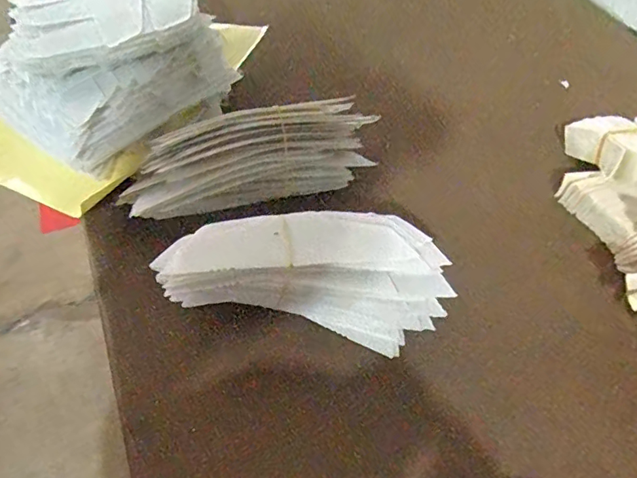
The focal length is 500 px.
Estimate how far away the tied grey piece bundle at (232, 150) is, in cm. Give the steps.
Edges: (116, 201), (367, 158)
Physical size ≈ 24.1 cm
Size in the image = √((367 - 116)² + (201 - 158)²) = 255 px
Distance from the camera = focal length × physical size / size in the image = 500 × 24.1 / 255 = 47.3 cm
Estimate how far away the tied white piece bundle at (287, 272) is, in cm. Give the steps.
Edges: (170, 245), (446, 315)
Physical size ≈ 23.2 cm
Size in the image = √((446 - 170)² + (315 - 245)²) = 285 px
Distance from the camera = focal length × physical size / size in the image = 500 × 23.2 / 285 = 40.7 cm
